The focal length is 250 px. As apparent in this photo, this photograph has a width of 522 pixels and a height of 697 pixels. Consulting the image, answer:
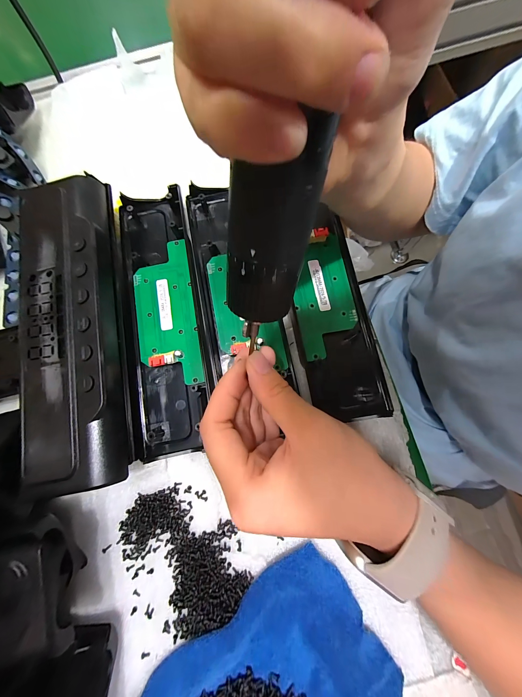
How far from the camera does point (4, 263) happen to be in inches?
10.06

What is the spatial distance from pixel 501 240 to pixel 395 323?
0.182 metres

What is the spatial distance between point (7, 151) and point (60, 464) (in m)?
0.300

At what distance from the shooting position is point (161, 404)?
0.222m

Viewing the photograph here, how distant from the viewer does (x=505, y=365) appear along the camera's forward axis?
17.7 cm

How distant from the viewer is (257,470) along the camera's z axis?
0.396ft

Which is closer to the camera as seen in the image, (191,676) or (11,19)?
(191,676)

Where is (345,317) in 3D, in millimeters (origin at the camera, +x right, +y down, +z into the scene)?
(75, -27, 224)

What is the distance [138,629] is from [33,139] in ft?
1.594

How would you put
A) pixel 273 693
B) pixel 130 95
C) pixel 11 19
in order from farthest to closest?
1. pixel 11 19
2. pixel 130 95
3. pixel 273 693

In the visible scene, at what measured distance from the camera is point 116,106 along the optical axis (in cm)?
30.7

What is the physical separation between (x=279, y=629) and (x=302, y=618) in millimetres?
19

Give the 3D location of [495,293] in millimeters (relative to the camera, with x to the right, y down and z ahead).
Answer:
(165, -38, 180)

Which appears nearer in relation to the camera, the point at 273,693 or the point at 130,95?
the point at 273,693

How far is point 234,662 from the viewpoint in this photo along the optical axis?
179 mm

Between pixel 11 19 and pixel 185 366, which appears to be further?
pixel 11 19

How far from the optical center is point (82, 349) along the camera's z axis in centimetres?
17.9

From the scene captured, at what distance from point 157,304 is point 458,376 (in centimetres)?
27.1

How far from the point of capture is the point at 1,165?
0.800 ft

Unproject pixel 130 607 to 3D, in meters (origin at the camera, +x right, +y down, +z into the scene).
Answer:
(-0.099, 0.195, 0.192)

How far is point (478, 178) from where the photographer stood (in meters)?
0.202

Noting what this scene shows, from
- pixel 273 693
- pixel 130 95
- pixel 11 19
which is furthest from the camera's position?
pixel 11 19

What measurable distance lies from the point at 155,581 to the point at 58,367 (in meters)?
0.178
